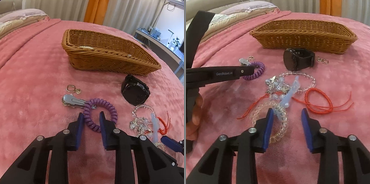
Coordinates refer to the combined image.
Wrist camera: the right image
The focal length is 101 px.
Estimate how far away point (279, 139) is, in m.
0.106
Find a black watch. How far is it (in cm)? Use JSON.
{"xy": [298, 61], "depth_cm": 17.3}
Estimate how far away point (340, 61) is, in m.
0.207
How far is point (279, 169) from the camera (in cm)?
8.0
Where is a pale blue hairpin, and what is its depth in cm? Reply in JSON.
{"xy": [290, 93], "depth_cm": 13.9}
